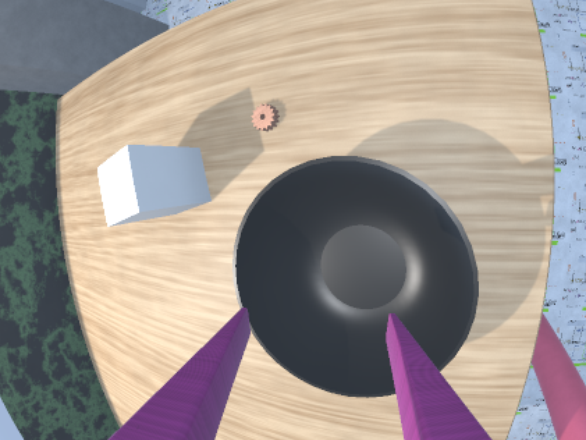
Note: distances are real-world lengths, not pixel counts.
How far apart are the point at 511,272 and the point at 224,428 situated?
400 millimetres

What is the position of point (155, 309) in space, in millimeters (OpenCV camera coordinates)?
(-184, 117, 380)

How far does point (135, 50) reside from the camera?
341mm

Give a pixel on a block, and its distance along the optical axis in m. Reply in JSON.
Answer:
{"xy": [152, 183], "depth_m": 0.244}

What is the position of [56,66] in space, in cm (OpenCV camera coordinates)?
(-87.6, -54.1, 82.6)

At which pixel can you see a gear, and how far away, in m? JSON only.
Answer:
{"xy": [265, 117], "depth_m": 0.256}

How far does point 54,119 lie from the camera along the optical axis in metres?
0.472

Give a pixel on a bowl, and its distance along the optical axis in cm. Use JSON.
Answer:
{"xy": [352, 272], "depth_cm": 24.6}

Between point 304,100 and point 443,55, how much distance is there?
0.118 meters

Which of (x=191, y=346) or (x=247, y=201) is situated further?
(x=191, y=346)

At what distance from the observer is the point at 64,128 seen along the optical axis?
0.455m

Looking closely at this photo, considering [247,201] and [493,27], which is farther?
[247,201]

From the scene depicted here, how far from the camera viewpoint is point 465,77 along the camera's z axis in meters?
0.188

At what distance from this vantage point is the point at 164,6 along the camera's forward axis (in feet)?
4.239

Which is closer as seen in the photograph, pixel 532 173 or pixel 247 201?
pixel 532 173

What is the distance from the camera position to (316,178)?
21.2cm

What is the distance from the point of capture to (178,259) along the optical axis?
1.118 ft

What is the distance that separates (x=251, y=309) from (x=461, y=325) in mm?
153

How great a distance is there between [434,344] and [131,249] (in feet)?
1.218

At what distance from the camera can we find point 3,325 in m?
0.374
